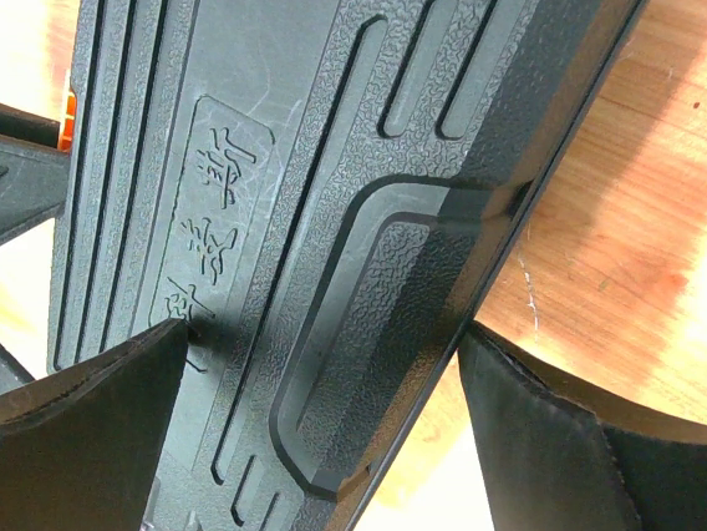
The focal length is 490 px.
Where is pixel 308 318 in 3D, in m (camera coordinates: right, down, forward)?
(-0.012, 0.014, 0.125)

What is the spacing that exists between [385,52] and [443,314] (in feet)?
0.195

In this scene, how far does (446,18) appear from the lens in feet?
0.311

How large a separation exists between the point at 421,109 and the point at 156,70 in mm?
84

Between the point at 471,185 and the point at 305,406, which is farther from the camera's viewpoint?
the point at 305,406

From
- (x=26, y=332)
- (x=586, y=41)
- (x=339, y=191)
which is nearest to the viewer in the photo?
(x=586, y=41)

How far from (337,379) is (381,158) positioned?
2.19 inches

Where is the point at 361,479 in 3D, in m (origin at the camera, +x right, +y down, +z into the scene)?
(0.002, 0.060, 0.135)

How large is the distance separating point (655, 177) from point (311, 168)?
0.098 meters

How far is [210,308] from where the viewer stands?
5.66 inches

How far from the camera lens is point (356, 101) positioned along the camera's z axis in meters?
0.108

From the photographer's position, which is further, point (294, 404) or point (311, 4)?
point (294, 404)

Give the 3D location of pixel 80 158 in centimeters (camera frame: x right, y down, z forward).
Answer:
(-9.5, -3.7, 16.5)

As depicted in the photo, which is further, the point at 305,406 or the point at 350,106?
the point at 305,406

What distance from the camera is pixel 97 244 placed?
168 mm

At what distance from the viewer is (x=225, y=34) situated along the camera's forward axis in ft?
0.405

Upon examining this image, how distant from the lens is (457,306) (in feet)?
0.388

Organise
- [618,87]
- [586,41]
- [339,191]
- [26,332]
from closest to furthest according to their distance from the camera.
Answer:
[586,41] → [339,191] → [618,87] → [26,332]

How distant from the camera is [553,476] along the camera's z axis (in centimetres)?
8.5

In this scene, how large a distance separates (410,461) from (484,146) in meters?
0.148

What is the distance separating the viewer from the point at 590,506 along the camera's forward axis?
0.238ft

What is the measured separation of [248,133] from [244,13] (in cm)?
2.9

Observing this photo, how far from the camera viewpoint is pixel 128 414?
10.7 cm
